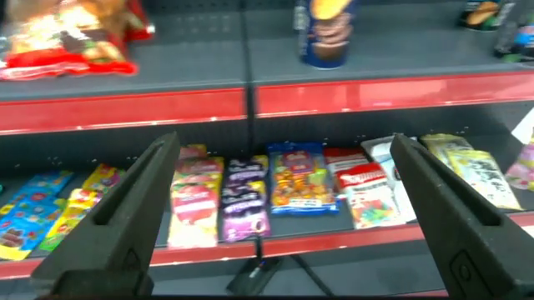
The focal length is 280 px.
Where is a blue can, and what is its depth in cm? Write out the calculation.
Position in the image: (325, 32)
Edge pixels: (299, 30), (349, 35)
Size in the image = √((349 − 299)² + (35 − 30)²) = 50 px
True size ≈ 6.8 cm
Distance = focal length × true size ÷ size in the image = 280 × 6.8 ÷ 50 = 38.1 cm
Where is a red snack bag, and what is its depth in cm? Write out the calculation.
Position in the image: (362, 179)
Edge pixels: (358, 165), (379, 226)
Size in the image = √((379 − 358)² + (226 − 165)²) = 65 px
True size ≈ 16.9 cm
Distance = focal length × true size ÷ size in the image = 280 × 16.9 ÷ 65 = 72.8 cm
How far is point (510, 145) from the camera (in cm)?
88.4
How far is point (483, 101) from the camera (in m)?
0.388
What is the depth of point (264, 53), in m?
0.432
